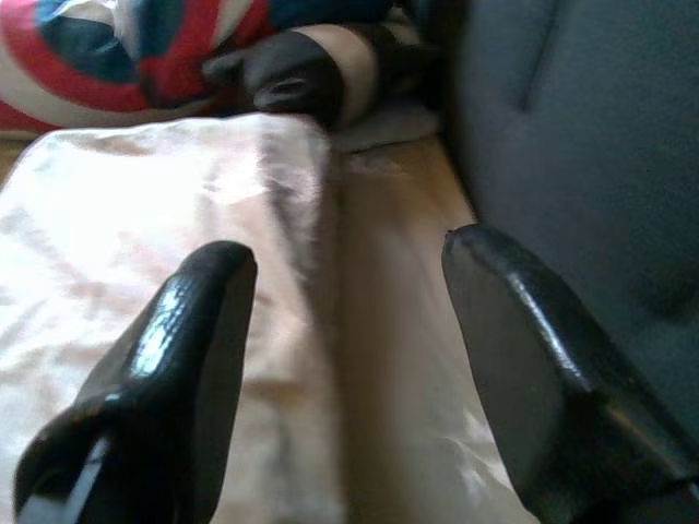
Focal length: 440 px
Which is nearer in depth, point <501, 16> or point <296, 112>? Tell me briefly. Closer: point <501, 16>
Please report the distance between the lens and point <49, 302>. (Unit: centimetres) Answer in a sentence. That's 32.8 cm.
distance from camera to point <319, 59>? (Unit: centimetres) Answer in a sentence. It's 53.8 cm away.
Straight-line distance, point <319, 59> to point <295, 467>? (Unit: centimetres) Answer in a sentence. It comes to 46.8 cm.
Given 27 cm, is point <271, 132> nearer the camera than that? No.
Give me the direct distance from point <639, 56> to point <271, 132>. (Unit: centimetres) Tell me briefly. Looks like 33.3 cm.
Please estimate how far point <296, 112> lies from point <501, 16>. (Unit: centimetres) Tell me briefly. approx 24.9 cm
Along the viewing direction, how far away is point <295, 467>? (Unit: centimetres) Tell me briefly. Estimated at 24.0 cm.
